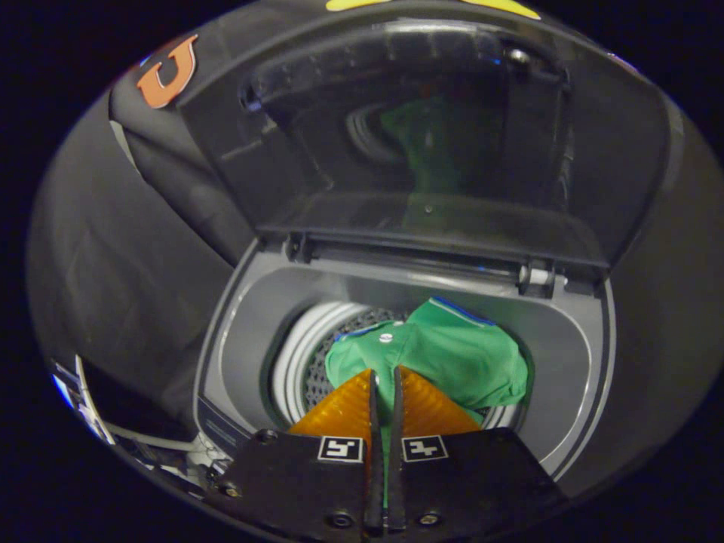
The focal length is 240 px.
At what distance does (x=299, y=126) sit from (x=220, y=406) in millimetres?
291

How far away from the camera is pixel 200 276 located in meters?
0.864

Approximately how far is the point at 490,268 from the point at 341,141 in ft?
0.497

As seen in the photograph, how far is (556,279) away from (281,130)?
0.805 feet

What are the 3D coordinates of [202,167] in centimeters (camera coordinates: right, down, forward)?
(-53.9, -38.8, 59.4)

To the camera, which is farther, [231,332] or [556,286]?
[231,332]

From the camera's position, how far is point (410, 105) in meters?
0.111

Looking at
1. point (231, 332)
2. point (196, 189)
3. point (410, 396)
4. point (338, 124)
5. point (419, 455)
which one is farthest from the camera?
point (196, 189)

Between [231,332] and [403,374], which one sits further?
[231,332]

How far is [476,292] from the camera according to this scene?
0.147 metres

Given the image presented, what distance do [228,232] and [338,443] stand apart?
0.992 m

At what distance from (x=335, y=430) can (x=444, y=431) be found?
0.145 feet

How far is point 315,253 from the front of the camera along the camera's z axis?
0.711 feet

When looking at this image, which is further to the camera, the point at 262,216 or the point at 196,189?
the point at 196,189

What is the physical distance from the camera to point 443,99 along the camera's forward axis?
98 mm

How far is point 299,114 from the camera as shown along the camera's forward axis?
0.443 feet

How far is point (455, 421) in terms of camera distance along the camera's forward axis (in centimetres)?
7.8

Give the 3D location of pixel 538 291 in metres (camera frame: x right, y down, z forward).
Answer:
(0.117, 0.015, 0.131)

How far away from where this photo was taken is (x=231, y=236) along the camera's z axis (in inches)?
34.47

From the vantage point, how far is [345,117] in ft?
0.432

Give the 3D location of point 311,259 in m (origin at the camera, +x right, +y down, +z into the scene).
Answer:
(-0.046, -0.013, 0.215)

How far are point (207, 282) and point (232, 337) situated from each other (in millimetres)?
903

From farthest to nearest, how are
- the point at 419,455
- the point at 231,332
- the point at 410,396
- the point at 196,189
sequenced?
the point at 196,189 > the point at 231,332 > the point at 410,396 > the point at 419,455
